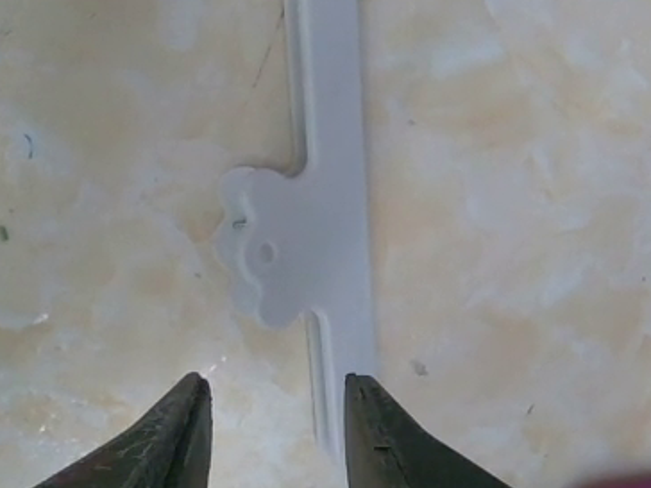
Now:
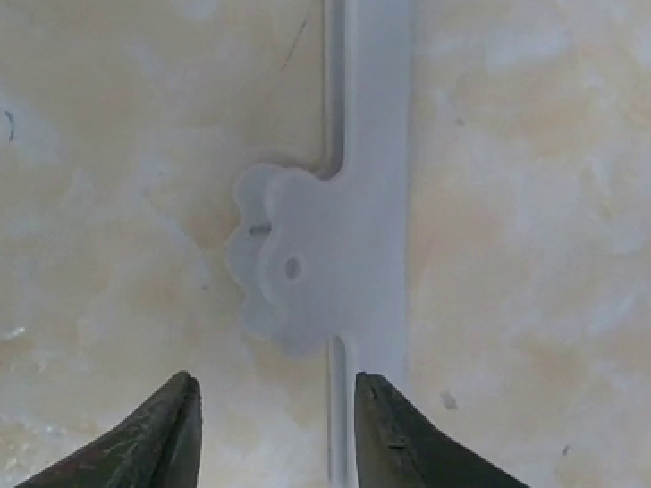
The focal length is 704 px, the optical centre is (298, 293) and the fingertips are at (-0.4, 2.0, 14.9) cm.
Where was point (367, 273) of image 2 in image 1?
[335, 256]
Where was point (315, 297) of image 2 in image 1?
[290, 278]
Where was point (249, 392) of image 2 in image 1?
[240, 364]
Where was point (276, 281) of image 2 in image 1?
[253, 265]
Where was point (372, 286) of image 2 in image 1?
[340, 268]
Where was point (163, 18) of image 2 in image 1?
[151, 51]
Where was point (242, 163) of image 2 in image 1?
[223, 167]
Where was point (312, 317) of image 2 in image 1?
[288, 296]
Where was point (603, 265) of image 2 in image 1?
[551, 241]
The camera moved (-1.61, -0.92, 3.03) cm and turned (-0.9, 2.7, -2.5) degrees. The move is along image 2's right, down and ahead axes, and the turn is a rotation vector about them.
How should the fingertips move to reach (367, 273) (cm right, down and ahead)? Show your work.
In image 1: (335, 256)
Lens distortion: small
Without the rotation = (335, 256) rotated by (0.9, -2.7, 2.5) degrees = (304, 246)
Disparity in x = 304 - 367 = -63 px
Pixels from centre = 304 - 298 = 6 px
Depth = (focal length × move right - pixels from centre × move ahead) / disparity = (704 × (-1.61) - 6 × 3.03) / (-63) = (-1133.44 - 18.18) / (-63) = -1151.62 / (-63) = 18.3 cm
Right of the camera = (x - centre x) × depth / focal length = (367 - 298) × 18.3 / 704 = 1.8 cm
Down from the camera = (y - centre y) × depth / focal length = (273 - 293) × 18.3 / 704 = -0.5 cm
Offset = (right, down, depth) - fingertips = (1.8, -0.5, 18.3) - (-0.4, 2.0, 14.9) = (2.2, -2.5, 3.4) cm
Would closing now pinch that exact spot? no
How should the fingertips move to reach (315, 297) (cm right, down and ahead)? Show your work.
In image 1: (290, 278)
Lens distortion: small
Without the rotation = (290, 278) rotated by (0.9, -2.7, 2.5) degrees = (258, 266)
Disparity in x = 258 - 315 = -57 px
Pixels from centre = 258 - 298 = -40 px
Depth = (focal length × move right - pixels from centre × move ahead) / disparity = (704 × (-1.61) - (-40) × 3.03) / (-57) = (-1133.44 - (-121.2)) / (-57) = -1012.24 / (-57) = 17.8 cm
Right of the camera = (x - centre x) × depth / focal length = (315 - 298) × 17.8 / 704 = 0.4 cm
Down from the camera = (y - centre y) × depth / focal length = (297 - 293) × 17.8 / 704 = 0.1 cm
Offset = (right, down, depth) - fingertips = (0.4, 0.1, 17.8) - (-0.4, 2.0, 14.9) = (0.8, -1.9, 2.9) cm
Would closing now pinch that exact spot? no
